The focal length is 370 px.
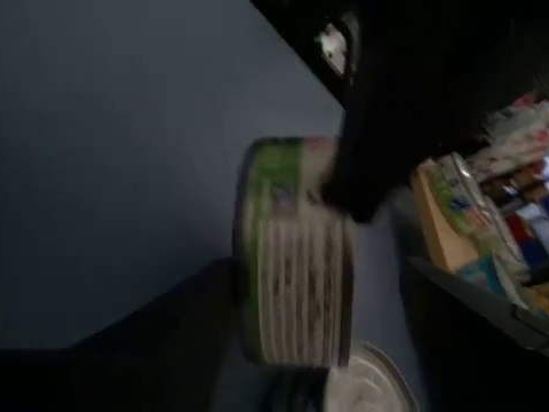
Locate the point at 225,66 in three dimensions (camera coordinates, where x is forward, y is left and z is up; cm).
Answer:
(25.7, 3.3, 9.6)

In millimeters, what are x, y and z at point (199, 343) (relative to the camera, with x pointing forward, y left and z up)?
(75, 15, -28)

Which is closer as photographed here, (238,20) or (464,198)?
(238,20)

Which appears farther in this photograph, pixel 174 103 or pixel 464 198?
pixel 464 198

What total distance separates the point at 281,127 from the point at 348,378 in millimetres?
185

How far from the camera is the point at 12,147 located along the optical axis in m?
0.123

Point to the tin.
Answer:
(323,321)

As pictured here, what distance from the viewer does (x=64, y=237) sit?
12.3 cm

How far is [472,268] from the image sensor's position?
29.2 cm

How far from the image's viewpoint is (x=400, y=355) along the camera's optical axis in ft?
0.871

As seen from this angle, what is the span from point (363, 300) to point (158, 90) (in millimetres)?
187

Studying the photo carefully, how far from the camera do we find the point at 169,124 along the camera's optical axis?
0.614 ft

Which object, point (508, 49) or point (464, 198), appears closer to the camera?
point (508, 49)

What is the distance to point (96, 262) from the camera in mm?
127

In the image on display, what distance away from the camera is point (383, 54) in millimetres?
76

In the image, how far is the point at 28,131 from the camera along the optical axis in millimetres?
129

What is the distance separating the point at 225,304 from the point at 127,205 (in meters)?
0.075

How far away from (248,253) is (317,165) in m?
0.032
